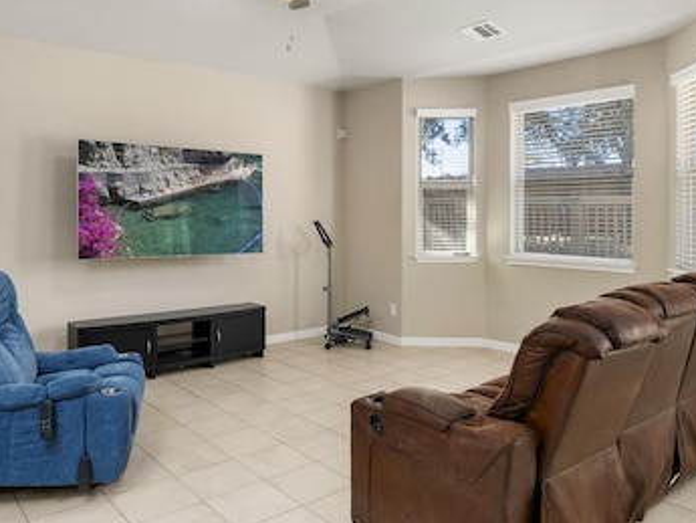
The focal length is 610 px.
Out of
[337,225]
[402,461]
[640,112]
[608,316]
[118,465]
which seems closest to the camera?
[608,316]

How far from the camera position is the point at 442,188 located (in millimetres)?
6200

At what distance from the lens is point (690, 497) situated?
123 inches

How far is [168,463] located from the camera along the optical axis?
3529 millimetres

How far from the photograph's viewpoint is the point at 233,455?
3.64 meters

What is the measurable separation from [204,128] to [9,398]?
3331 mm

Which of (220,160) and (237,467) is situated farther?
(220,160)

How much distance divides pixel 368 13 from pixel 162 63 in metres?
1.96

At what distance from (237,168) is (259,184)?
0.95ft

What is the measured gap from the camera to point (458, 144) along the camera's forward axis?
6.15 meters

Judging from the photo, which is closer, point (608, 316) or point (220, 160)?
point (608, 316)

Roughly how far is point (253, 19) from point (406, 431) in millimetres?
3743

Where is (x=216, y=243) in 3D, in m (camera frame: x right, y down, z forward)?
(-1.21, -0.19, 5.62)

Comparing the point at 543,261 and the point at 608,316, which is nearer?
the point at 608,316

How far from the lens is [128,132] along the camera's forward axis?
17.2 feet

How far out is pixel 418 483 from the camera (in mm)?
2422

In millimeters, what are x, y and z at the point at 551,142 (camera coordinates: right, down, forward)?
(1910, -1129, 5604)

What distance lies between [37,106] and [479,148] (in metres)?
4.03

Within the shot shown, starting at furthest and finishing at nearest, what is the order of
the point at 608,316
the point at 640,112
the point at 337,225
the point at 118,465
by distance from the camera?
the point at 337,225 > the point at 640,112 > the point at 118,465 > the point at 608,316

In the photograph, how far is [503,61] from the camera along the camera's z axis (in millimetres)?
5395

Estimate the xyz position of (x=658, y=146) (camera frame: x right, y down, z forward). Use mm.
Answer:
(2510, -940, 4825)

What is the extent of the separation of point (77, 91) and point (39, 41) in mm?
470

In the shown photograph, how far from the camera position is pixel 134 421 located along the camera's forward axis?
10.9 ft
